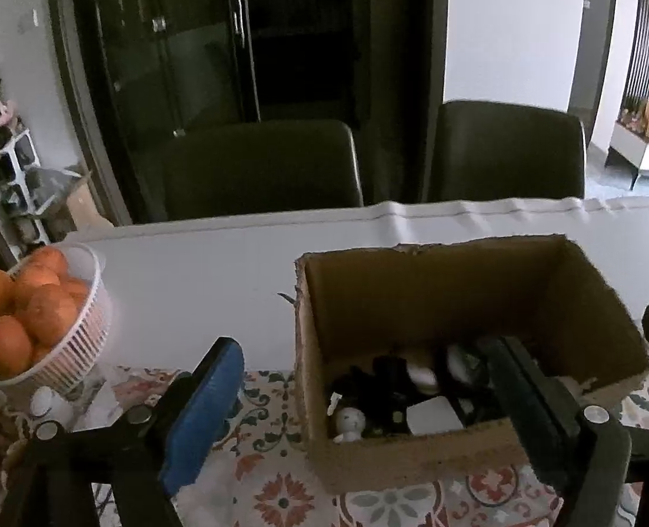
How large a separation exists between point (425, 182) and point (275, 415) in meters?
1.304

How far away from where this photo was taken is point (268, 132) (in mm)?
593

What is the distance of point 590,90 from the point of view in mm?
2246

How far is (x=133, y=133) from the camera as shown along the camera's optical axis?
1406 millimetres

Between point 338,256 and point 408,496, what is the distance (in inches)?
8.40

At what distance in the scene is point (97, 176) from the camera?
4.612 ft

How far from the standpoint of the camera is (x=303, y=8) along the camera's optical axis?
1.150m

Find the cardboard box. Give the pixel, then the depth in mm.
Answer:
(465,457), 204 mm

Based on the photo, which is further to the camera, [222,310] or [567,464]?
[222,310]

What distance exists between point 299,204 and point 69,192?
130.3 centimetres

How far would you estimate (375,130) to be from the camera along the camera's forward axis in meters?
1.538

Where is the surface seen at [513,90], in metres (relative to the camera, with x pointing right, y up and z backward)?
(0.736, 0.687, -1.170)

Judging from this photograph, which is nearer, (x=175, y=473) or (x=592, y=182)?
(x=175, y=473)

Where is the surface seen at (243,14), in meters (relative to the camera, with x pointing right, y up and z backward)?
(-0.330, 0.909, -1.087)

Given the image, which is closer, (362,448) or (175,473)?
(175,473)

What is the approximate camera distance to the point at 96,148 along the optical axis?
1.350 meters

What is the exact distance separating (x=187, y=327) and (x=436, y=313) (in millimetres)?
293

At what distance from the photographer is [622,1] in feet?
4.504
